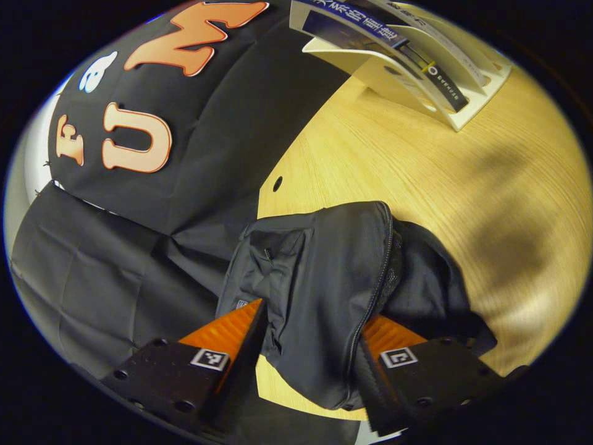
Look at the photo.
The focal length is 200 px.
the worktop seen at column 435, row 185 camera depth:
17.6 centimeters
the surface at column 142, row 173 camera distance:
56.9 centimeters
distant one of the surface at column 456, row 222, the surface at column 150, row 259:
The surface at column 150, row 259
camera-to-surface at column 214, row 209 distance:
81.1 centimeters
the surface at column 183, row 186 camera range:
67.5 centimeters
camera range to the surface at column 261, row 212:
64.5 centimeters
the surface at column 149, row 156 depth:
52.3 centimeters
